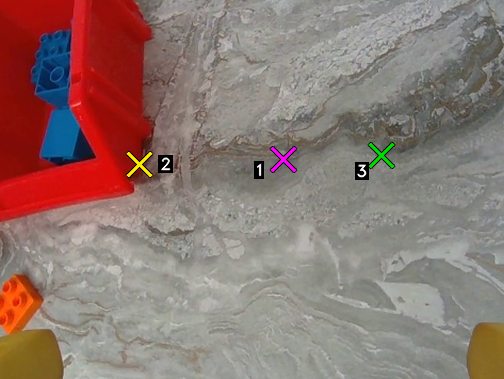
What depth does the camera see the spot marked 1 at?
0.271 meters
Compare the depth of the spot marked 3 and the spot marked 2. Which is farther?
the spot marked 2
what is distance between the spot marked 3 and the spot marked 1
0.062 meters
